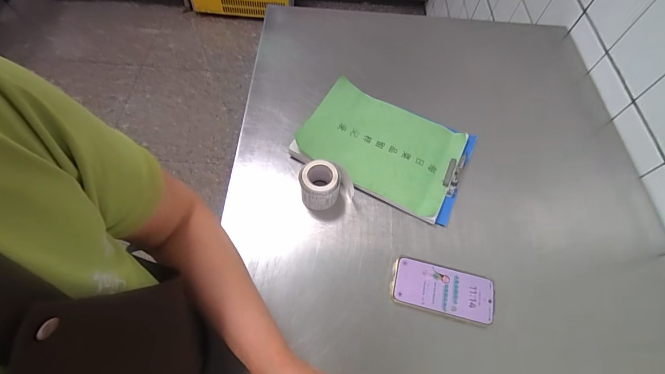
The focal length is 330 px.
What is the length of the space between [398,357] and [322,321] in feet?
0.402

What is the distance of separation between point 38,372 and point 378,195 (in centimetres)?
48.2

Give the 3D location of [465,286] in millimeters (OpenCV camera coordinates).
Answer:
(208, 156, 522)

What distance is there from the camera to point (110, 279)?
21.8cm

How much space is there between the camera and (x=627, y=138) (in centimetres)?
70.3

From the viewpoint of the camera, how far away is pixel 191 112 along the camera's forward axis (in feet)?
5.738

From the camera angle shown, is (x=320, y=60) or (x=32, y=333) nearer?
(x=32, y=333)

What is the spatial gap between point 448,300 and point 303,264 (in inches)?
9.09

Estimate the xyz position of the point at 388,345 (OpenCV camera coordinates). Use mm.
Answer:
(83, 235, 495)

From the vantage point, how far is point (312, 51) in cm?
81.4

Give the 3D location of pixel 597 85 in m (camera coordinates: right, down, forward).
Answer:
(0.637, -0.244, 0.800)

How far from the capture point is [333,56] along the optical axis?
2.669ft

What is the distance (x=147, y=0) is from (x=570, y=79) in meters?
2.556

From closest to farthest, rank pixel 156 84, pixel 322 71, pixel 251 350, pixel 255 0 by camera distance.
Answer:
pixel 251 350 → pixel 322 71 → pixel 156 84 → pixel 255 0

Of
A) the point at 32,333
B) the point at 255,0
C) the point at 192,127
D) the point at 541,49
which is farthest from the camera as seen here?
the point at 255,0

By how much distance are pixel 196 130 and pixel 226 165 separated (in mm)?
289

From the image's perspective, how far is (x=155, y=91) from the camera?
6.197 ft

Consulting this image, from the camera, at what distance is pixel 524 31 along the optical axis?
0.879 meters

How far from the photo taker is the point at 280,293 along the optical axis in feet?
1.692

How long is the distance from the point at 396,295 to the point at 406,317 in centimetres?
3.8

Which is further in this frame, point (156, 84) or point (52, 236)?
point (156, 84)

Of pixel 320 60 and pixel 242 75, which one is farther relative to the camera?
pixel 242 75

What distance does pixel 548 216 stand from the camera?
0.873m
